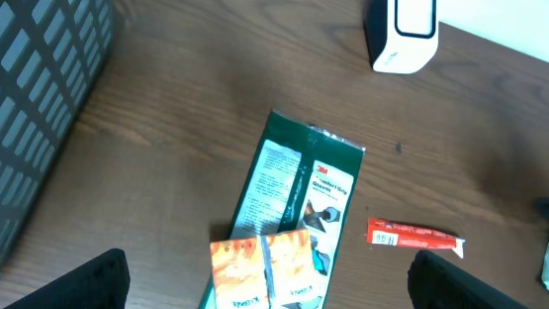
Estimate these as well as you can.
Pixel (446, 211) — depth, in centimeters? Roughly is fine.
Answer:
47 cm, roughly.
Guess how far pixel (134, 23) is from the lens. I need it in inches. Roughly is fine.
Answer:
17 in from the camera.
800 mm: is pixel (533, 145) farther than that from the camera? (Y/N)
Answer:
N
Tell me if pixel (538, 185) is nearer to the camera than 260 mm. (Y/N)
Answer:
N
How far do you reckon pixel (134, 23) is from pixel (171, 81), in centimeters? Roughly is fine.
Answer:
They're about 10 cm apart.
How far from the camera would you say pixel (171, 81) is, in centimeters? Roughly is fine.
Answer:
Maybe 41 cm.
